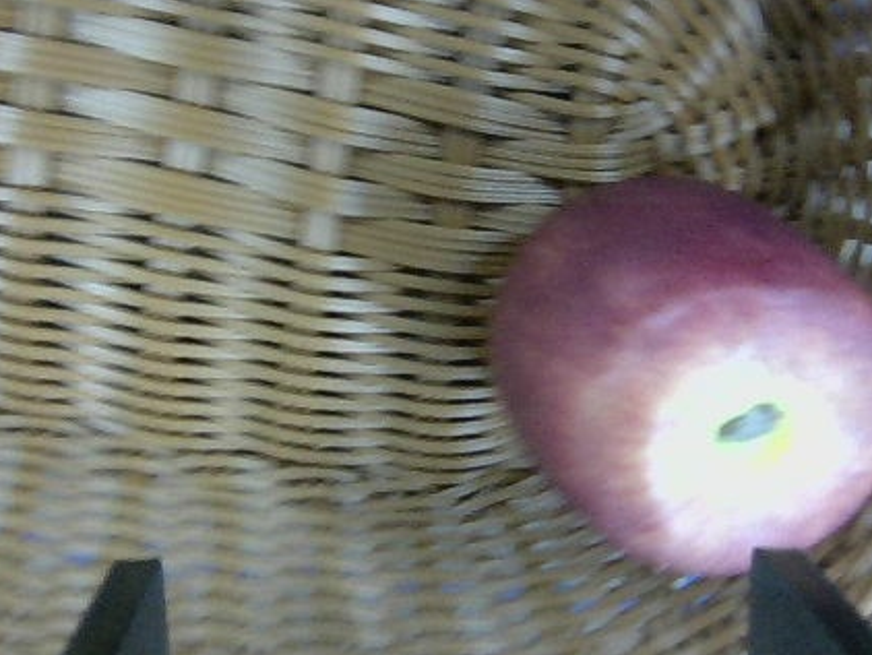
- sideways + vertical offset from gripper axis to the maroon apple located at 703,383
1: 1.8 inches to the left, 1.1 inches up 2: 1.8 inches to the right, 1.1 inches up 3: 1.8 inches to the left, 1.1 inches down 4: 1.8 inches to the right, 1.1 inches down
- 2
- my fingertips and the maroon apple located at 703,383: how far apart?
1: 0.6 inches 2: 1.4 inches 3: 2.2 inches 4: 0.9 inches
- 3
